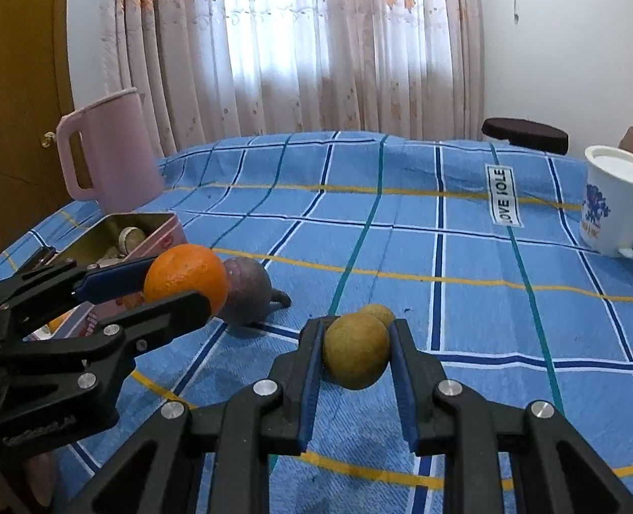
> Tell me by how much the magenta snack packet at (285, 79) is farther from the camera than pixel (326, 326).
magenta snack packet not found
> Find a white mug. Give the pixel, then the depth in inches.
(615, 208), 7.3 inches
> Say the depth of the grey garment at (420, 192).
not in this picture
